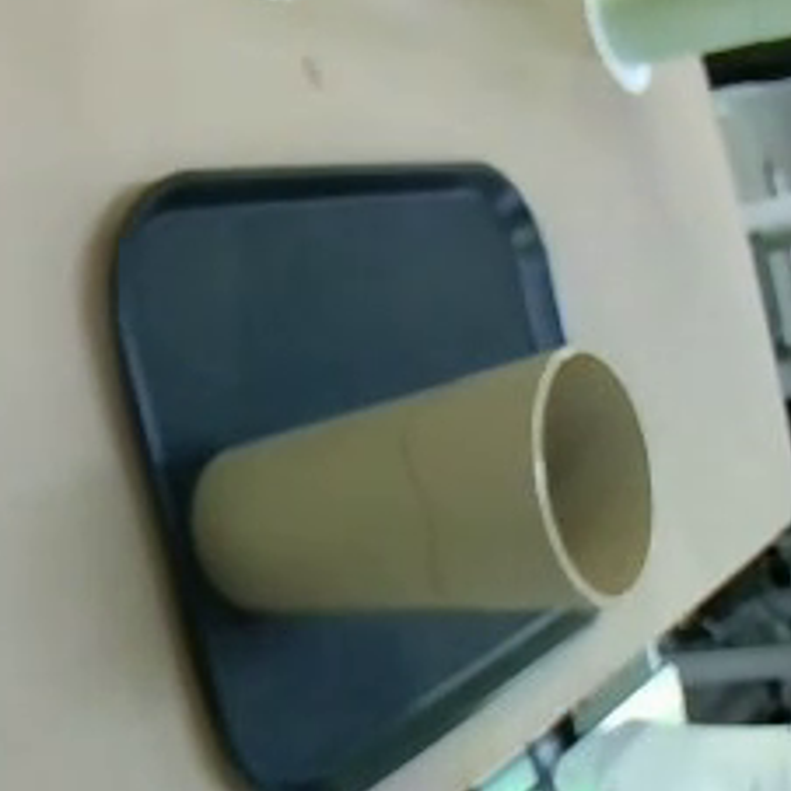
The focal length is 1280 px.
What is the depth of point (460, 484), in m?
0.393
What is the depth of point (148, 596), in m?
0.468
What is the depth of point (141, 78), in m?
0.493
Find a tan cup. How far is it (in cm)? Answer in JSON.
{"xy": [491, 491], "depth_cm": 38.5}
